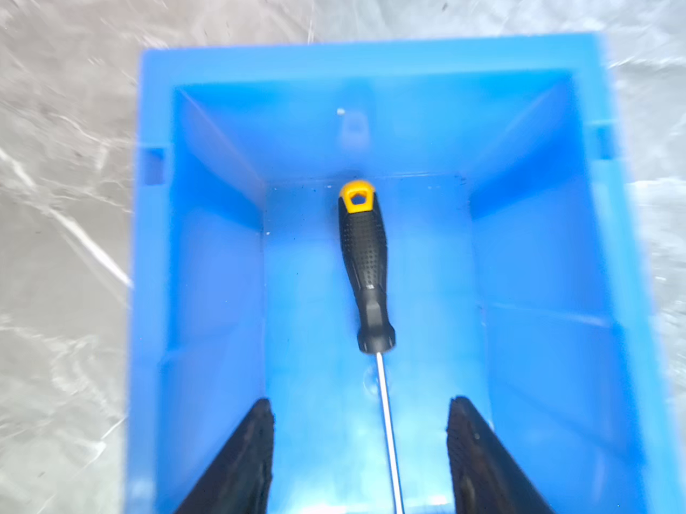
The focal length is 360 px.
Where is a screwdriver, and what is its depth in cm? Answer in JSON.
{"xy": [366, 270], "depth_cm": 19.0}
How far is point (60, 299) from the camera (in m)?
0.209
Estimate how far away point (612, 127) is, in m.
0.117
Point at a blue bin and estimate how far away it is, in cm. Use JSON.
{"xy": [363, 54], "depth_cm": 11.9}
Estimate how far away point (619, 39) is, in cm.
25.1
